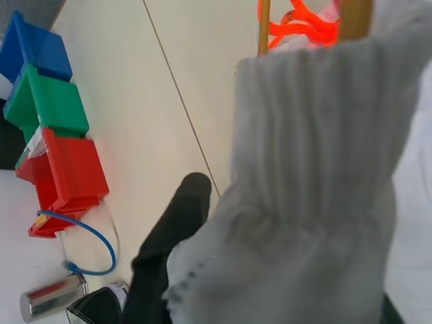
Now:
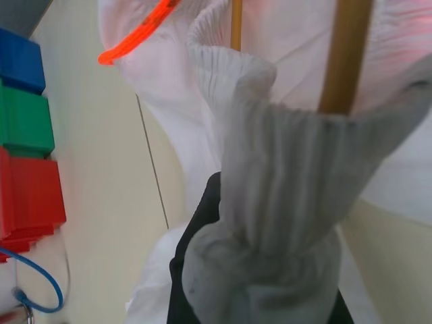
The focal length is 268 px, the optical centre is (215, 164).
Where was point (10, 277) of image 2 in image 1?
[58, 252]
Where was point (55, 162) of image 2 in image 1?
[92, 140]
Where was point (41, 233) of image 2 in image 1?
[89, 203]
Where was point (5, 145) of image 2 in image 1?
[49, 127]
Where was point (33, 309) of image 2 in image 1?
[85, 275]
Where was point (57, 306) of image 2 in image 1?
[110, 266]
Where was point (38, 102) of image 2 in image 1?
[68, 88]
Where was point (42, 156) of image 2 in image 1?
[79, 137]
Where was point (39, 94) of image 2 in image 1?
[67, 81]
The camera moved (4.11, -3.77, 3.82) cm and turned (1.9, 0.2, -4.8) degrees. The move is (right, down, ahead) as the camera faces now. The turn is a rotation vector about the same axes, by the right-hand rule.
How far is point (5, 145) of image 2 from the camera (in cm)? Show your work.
Match in image 1: (49, 127)
Lens distortion: too large to triangulate
Estimated depth: about 36.2 cm
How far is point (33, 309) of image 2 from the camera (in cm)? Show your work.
Match in image 1: (85, 275)
Lens distortion: small
Corrected for the turn = (85, 275) rotated by (-1.9, -0.2, 4.8) degrees = (73, 274)
Shift in x = 73 - 33 = 40 px
Pixels from centre = 73 - 215 = -142 px
Depth = (focal length * move right - pixels from centre * move ahead) / shift = (268 * 4.11 - (-142) * 3.82) / 40 = (1101.48 - (-542.44)) / 40 = 1643.92 / 40 = 41.1 cm
